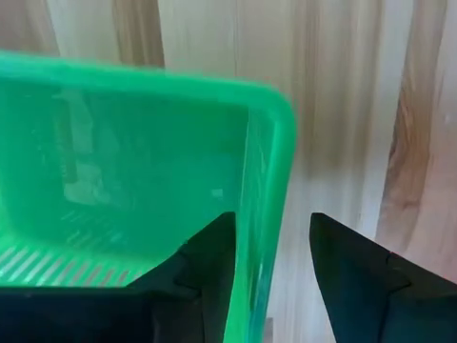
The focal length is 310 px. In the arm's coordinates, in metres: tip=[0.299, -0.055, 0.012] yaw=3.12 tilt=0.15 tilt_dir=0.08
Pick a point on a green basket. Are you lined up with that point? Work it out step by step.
Green basket: at (103, 156)
Where the gripper would land: (283, 198)
Offset right in the picture ≈ -0.079 m
Offset up in the picture ≈ 0.016 m
Picture right, in the arm's axes = (cos(yaw), sin(yaw)) = (cos(3.12), sin(3.12)) = (-1.000, 0.022)
Picture up, in the arm's axes = (-sin(yaw), cos(yaw)) = (-0.022, -1.000)
Move = offset right × picture right + offset up × picture up = -0.079 × (-1.000, 0.022) + 0.016 × (-0.022, -1.000) = (0.079, -0.018) m
New position = tip + move = (0.299, -0.055) + (0.079, -0.018) = (0.378, -0.073) m
Distance to move = √(0.079² + (-0.018)²) = 0.081 m
Lined up (within 0.02 m)? 0.081 ≥ 0.02, so no
